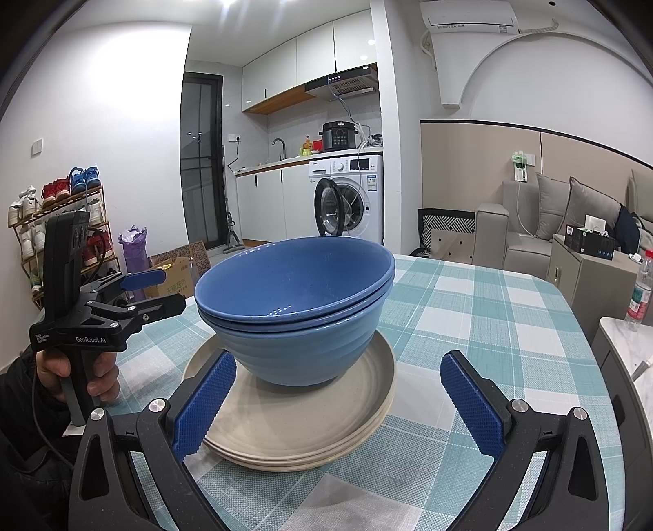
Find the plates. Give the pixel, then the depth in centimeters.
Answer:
[293,425], 17.3 centimeters

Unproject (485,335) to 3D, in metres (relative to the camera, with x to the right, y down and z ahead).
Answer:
(0.200, 0.071, 0.291)

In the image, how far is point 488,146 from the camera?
4.891 feet

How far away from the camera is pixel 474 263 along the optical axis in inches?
48.43

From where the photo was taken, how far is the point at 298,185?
2078 mm

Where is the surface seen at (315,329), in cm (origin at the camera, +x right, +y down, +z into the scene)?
(-1.3, 2.6, 13.9)

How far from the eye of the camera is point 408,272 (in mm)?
523

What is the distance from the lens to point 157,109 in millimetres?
1131

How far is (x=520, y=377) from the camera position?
20.9 cm

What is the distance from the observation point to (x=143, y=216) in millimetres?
1327

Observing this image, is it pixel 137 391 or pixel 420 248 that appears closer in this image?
pixel 137 391

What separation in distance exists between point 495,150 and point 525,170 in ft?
0.932

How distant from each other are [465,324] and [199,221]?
274.8cm

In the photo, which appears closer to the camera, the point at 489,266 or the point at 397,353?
the point at 397,353

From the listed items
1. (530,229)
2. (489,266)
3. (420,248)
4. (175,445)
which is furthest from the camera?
(420,248)

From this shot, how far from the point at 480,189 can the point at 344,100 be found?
1582mm

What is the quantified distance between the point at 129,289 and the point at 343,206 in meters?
1.445

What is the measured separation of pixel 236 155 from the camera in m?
2.474
